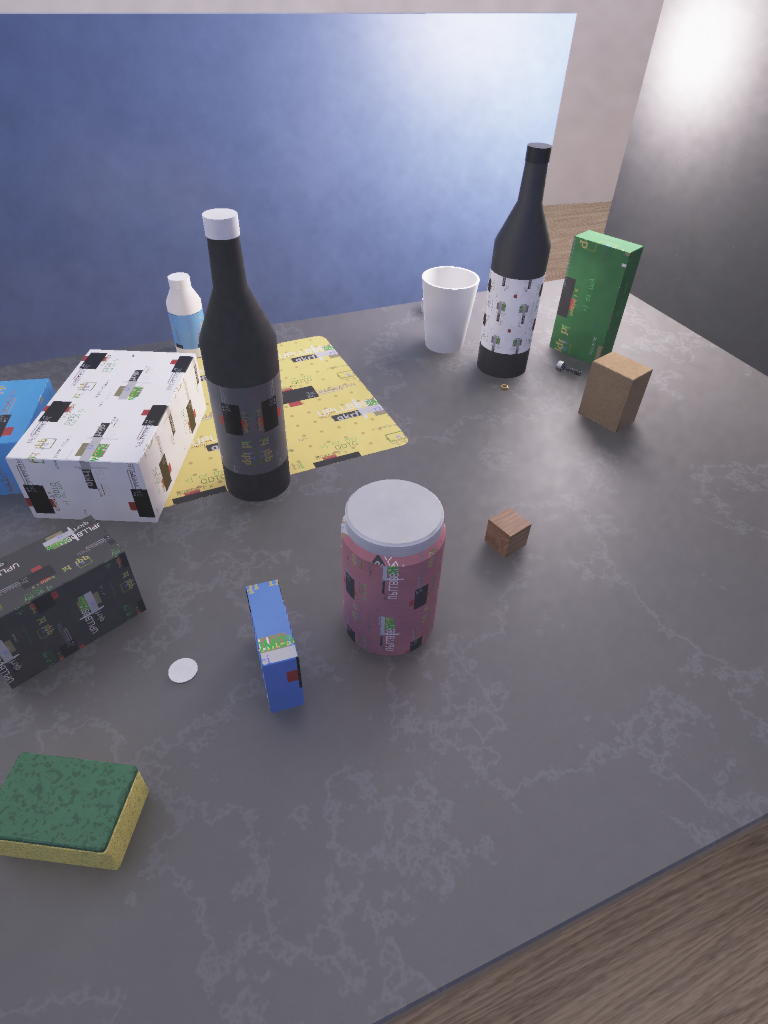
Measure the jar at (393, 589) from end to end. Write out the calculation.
True span ~ 15.9 cm
Edges: (393, 479), (393, 655)
Apparent span = 655 - 479 = 176 px
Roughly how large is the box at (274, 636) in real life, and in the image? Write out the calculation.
True span ~ 10.6 cm
Edges: (263, 583), (289, 707)
Apparent span = sqrt((289 - 263)**2 + (707 - 583)**2) = 127 px
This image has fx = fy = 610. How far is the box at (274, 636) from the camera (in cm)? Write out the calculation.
Distance from the camera = focal length * true span / apparent span = 610 * 10.6 / 127 = 50.9 cm
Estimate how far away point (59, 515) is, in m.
0.68
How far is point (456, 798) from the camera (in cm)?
46.9
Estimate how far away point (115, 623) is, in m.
0.57
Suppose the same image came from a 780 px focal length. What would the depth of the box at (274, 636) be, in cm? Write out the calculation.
Distance from the camera = focal length * true span / apparent span = 780 * 10.6 / 127 = 65.1 cm
